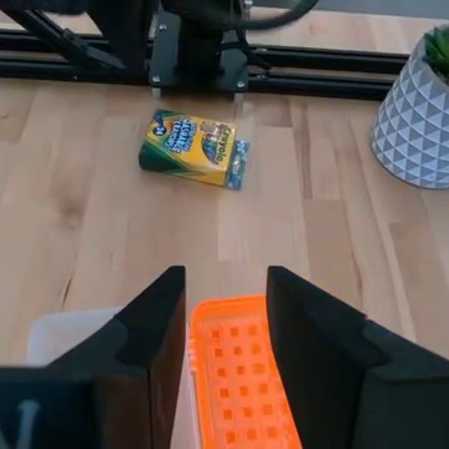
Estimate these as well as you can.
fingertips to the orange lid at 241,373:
26 cm.
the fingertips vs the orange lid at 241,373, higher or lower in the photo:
Higher.
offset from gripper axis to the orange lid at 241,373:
Right 4 cm / down 19 cm.
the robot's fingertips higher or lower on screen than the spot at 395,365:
Higher.
